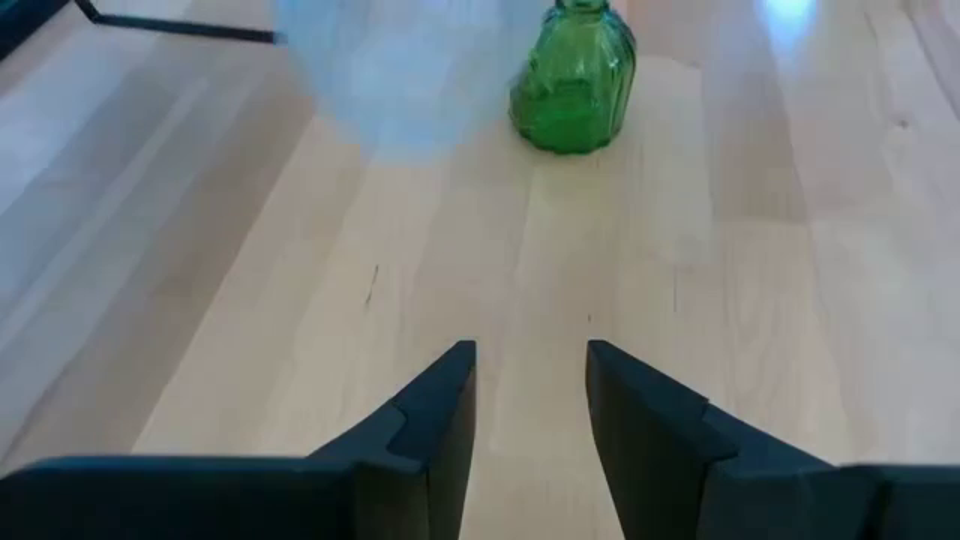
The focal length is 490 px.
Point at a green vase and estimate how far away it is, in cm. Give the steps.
Pixel: (572, 90)
Opposite edges: (529, 64), (630, 88)
Apparent size = √((630 − 529)² + (88 − 64)²) = 104 px
Actual size ≈ 5.3 cm
Depth = focal length × actual size ÷ apparent size = 490 × 5.3 ÷ 104 = 25.0 cm
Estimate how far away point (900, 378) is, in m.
0.199
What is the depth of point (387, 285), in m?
0.229
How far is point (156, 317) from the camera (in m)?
0.223
